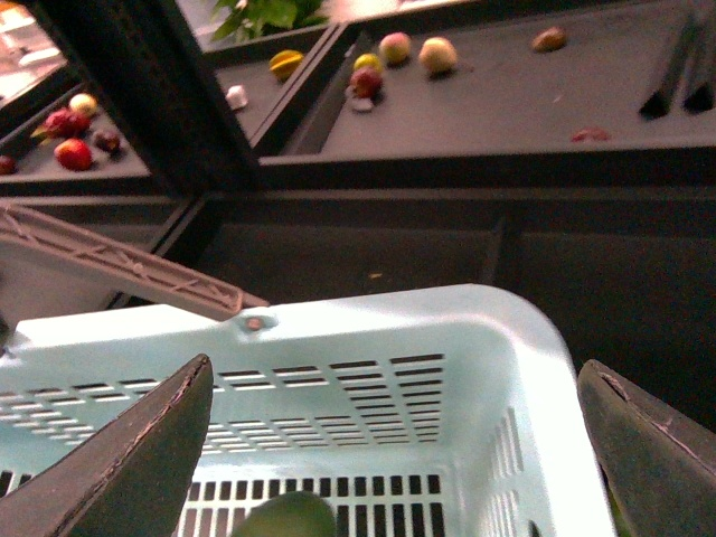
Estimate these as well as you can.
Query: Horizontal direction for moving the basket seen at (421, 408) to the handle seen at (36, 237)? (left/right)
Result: left
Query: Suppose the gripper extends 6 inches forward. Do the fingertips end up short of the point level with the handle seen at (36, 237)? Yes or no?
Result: no
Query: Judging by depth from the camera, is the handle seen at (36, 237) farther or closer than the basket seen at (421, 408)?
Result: closer
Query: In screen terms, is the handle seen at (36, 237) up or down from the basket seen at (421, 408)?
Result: up
